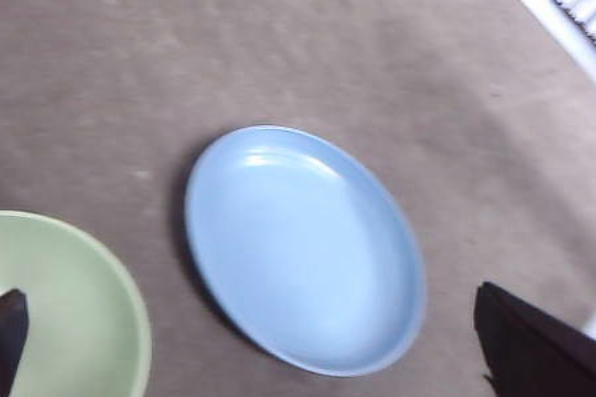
Prompt: Keeping the gripper fixed, which way in the image must the green bowl near (x=82, y=373) be moved to line up with it: left or right? Return JSON.
Response: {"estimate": "right"}

Prompt: Hey, the gripper's getting a bit close to the blue plate near (x=304, y=249) — which way should it scoot sideways to back off? Return JSON.
Response: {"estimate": "left"}

Prompt: Answer up or down. In the frame, which way is the green bowl near (x=82, y=373) from the blue plate near (x=304, y=249)? Return JSON.
Response: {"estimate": "down"}

